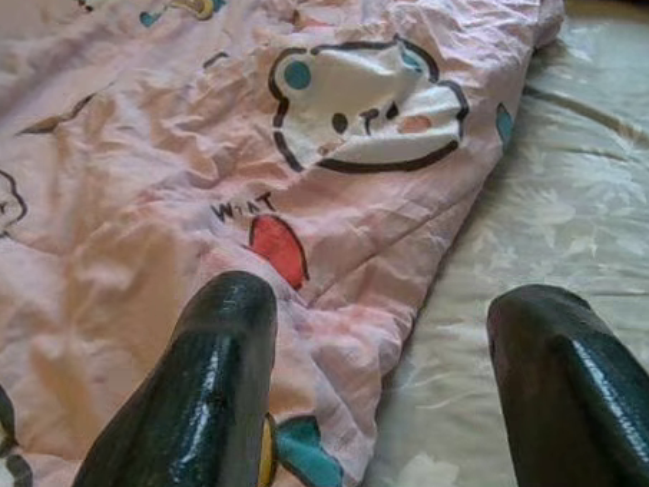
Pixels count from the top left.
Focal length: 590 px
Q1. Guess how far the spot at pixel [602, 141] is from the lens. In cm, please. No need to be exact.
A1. ~67 centimetres

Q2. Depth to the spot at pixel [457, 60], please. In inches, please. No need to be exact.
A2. ~23 inches

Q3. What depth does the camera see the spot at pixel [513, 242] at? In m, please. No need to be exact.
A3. ~0.54 metres

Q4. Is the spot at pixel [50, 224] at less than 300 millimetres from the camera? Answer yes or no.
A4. no

